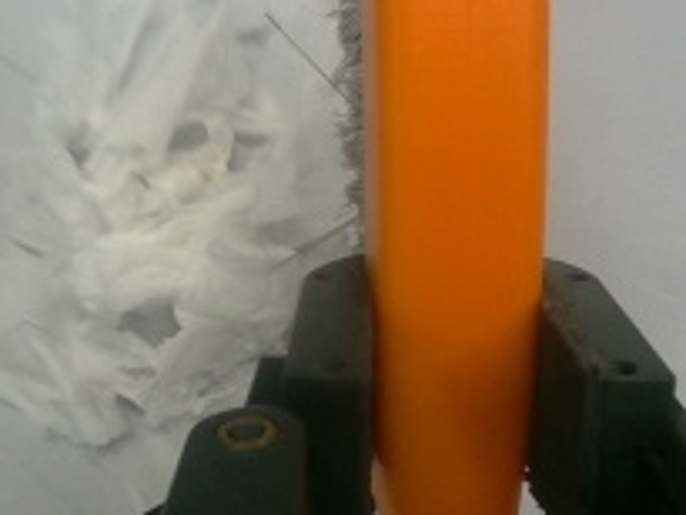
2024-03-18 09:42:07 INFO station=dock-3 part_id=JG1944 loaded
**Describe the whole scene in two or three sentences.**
A dark gripper holds a long, bright orange object with grey bristles along its left side. To the left, a pile of thin, crumpled white scraps lies on a pale surface. The right side of the surface is bare.

**Give an estimate of the distance between the surface at x=339, y=356 and the orange handle at x=453, y=178. [inches]**
1.0 inches.

**i need the depth for the paper scraps at x=125, y=279
[inches]**
8.4 inches.

**Let me know the depth of the surface at x=242, y=212. [inches]**
8.3 inches.

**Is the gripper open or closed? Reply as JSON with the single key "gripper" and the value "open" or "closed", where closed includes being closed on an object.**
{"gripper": "closed"}

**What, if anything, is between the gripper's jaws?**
A long orange object with grey bristles

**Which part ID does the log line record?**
JG1944

**What's the distance from my viewpoint to the orange handle at x=453, y=178? [inches]**
3.5 inches.

